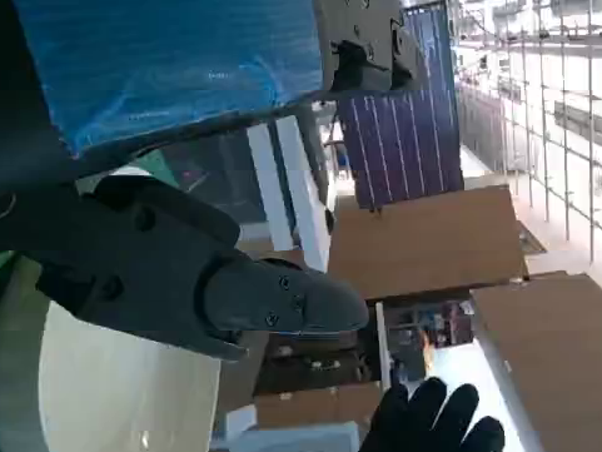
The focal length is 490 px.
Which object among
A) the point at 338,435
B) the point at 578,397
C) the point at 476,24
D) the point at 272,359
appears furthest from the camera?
the point at 476,24

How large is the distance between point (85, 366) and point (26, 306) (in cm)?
9.3

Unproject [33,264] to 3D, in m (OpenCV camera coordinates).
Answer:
(-0.156, 0.023, 0.298)

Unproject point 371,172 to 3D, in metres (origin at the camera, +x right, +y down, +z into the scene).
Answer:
(0.226, -0.173, 1.563)

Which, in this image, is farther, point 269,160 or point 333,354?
point 333,354

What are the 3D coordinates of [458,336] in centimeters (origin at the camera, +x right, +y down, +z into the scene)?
(103.2, 72.0, 315.4)

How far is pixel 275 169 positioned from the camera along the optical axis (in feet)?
4.865

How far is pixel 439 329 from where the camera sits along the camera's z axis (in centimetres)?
320.7

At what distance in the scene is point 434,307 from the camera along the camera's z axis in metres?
3.301

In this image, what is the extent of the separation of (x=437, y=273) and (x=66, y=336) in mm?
3322

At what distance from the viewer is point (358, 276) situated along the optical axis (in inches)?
143.11

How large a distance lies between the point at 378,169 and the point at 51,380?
1.329m

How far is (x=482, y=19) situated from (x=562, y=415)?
3820 mm

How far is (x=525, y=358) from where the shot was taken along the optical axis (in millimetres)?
2544

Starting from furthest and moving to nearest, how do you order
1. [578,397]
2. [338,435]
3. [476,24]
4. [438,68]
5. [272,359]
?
[476,24], [272,359], [578,397], [438,68], [338,435]

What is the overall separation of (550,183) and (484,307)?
6.211 ft

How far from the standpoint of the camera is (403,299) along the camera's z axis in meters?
3.442

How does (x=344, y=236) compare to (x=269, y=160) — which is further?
(x=344, y=236)

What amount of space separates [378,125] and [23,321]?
1332 mm

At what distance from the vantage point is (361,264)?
3683mm

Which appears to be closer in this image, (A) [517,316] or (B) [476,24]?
(A) [517,316]

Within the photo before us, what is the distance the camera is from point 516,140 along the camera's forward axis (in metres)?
4.722

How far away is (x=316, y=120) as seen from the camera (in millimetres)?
1659
